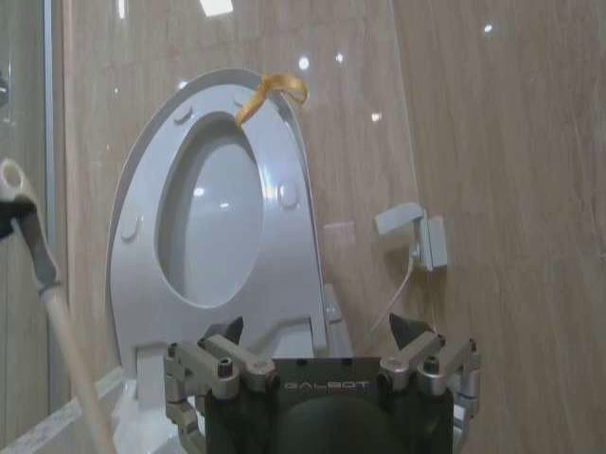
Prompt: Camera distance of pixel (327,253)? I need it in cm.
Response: ~88.0cm

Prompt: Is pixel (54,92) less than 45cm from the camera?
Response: no

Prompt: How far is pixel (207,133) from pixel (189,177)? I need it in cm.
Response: ~8.0cm

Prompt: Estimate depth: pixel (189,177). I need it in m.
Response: ~0.633m

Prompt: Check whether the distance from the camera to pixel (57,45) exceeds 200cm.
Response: no

